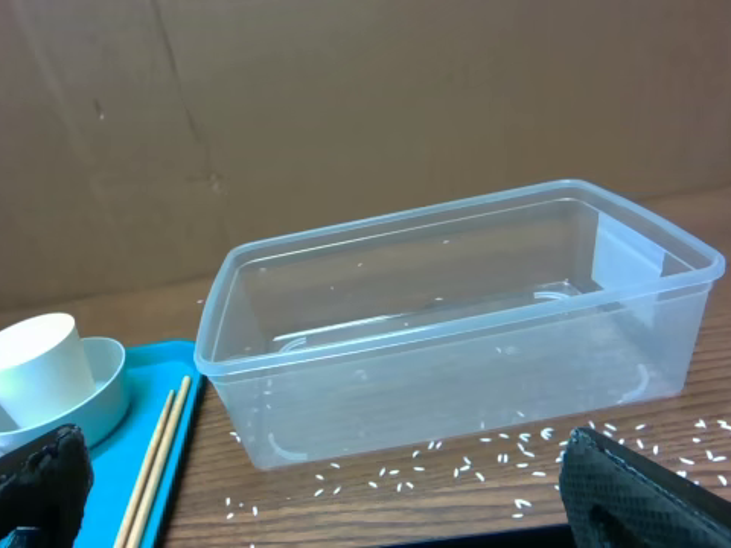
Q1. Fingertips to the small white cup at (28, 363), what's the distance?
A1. 33.5cm

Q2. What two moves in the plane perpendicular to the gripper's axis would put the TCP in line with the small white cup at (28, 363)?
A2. left 21.3cm and down 13.5cm

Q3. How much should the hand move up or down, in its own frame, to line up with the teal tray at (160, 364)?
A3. down 20.9cm

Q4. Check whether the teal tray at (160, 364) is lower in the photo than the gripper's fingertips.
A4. no

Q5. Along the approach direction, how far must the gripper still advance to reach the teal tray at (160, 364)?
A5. 32.5cm

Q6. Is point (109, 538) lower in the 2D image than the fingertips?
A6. yes

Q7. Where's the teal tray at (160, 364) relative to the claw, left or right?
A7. left

